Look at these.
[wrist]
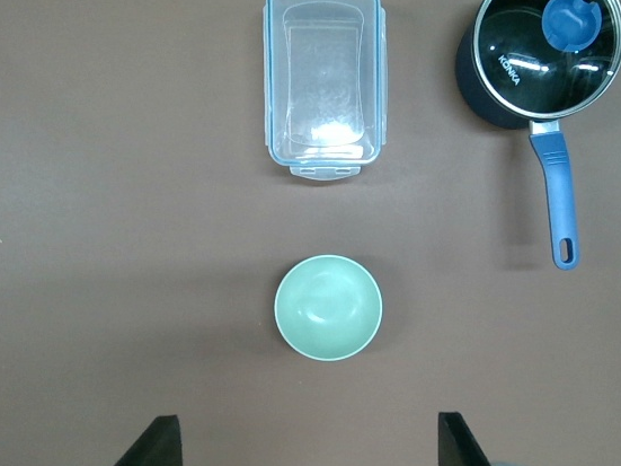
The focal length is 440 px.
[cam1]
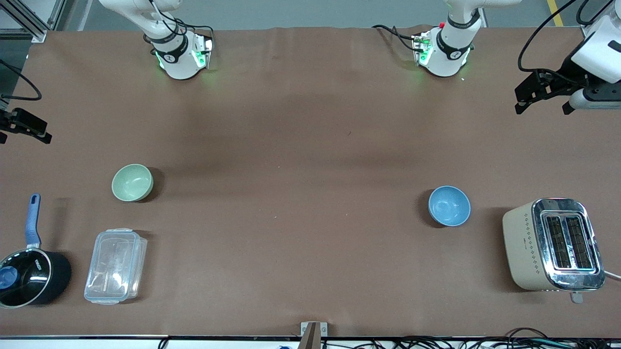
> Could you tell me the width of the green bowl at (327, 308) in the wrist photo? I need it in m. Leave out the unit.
0.141
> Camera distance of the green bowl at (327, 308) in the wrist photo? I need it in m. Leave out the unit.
0.599
